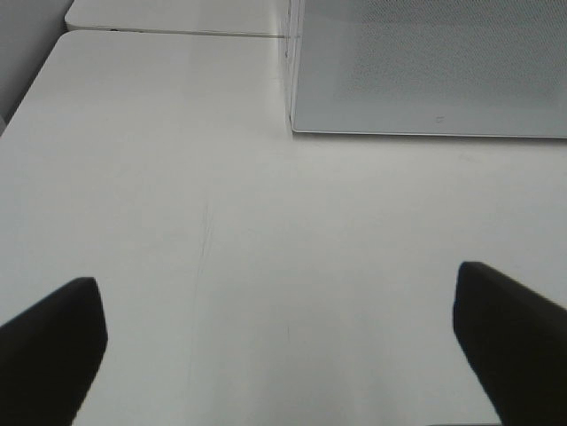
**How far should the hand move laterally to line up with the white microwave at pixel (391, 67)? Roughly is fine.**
Approximately 12 centimeters to the right.

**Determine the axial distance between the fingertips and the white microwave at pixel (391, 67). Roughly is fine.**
Around 37 centimeters to go.

